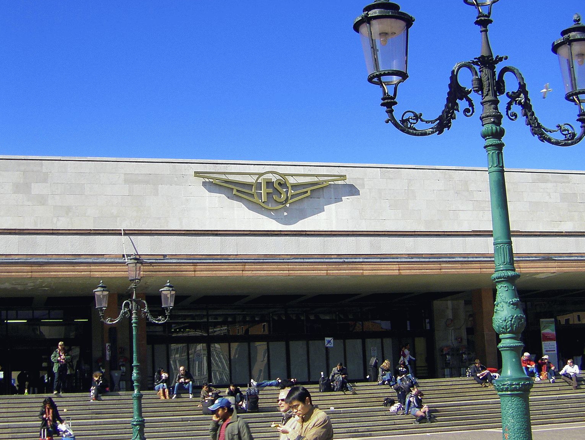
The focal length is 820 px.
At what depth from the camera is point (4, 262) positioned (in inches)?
1098

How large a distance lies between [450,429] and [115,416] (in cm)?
1045

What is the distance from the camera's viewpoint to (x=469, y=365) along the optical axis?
36.5 metres

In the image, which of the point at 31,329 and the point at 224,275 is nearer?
the point at 224,275

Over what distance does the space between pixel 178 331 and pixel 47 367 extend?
5827 millimetres

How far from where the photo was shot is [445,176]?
33.2m

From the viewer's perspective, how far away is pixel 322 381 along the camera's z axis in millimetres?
31073

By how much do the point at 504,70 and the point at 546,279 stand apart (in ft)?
92.0

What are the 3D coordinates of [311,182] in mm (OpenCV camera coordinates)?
(720, -1469, 31538)

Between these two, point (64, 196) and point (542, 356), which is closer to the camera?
point (64, 196)

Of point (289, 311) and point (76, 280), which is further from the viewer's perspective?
point (289, 311)

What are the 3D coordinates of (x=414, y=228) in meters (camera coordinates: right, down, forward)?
(4.80, 0.33, 32.23)

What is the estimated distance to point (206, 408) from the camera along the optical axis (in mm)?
25631

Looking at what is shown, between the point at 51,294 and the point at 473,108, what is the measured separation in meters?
27.3

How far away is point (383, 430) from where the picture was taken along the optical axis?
25108 mm

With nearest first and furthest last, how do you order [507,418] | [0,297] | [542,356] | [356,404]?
[507,418] → [356,404] → [0,297] → [542,356]

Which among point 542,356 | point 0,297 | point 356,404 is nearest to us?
point 356,404

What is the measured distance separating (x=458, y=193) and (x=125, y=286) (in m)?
13.7

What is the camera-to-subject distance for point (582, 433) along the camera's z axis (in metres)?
21.8

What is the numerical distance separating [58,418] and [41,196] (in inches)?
421

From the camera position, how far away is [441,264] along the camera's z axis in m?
31.8

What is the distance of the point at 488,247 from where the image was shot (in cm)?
3253

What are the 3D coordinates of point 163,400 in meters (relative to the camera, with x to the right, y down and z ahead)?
(-4.42, 6.18, 28.03)
